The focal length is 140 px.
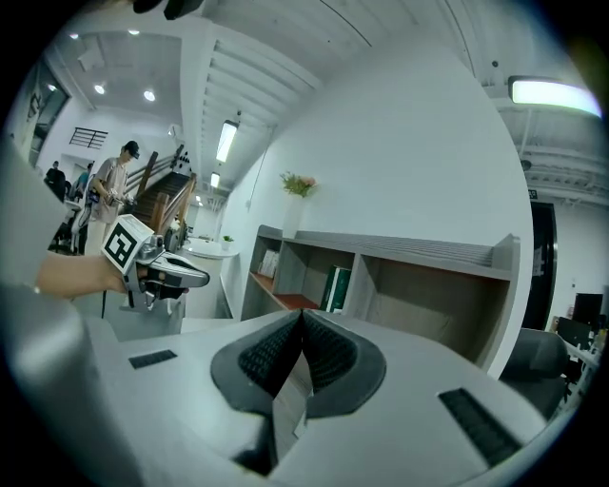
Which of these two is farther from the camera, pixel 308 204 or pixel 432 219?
pixel 308 204

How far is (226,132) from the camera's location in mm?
1484

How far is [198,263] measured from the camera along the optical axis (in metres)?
1.008

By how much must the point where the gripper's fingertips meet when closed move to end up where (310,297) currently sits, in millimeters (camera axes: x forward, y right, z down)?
(426, 28, 163)

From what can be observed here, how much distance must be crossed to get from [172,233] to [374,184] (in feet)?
12.576

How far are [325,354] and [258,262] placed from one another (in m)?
0.742

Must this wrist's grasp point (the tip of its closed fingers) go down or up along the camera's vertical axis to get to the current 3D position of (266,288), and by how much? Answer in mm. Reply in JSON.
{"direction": "down", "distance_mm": 138}

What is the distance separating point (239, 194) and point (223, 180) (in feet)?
6.872

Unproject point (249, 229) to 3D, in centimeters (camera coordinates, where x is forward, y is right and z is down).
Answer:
(139.7, -56.1, -11.8)

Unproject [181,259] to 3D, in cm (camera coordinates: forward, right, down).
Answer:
(23.9, -25.3, 3.7)

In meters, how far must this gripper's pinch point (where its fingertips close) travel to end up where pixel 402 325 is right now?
0.326

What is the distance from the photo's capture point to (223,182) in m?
3.868

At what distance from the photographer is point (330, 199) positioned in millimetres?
563

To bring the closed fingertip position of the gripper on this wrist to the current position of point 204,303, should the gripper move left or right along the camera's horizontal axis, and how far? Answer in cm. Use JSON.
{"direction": "left", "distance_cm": 89.5}

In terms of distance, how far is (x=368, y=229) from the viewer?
0.406 meters

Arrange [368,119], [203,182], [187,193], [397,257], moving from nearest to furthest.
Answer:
1. [397,257]
2. [368,119]
3. [187,193]
4. [203,182]

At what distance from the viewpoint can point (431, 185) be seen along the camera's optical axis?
0.278m

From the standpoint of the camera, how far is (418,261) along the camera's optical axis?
19.0 cm

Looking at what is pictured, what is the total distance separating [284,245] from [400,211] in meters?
0.386

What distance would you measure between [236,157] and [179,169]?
446.1 cm

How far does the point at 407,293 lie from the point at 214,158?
387.2cm

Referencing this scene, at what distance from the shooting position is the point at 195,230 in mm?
4798

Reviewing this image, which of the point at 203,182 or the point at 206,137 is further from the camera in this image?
the point at 203,182

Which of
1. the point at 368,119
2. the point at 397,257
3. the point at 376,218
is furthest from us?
the point at 368,119

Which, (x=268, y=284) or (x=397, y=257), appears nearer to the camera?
(x=397, y=257)

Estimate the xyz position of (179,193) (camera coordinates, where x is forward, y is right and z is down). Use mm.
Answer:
(2382, -2660, -1011)

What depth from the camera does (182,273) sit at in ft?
0.640
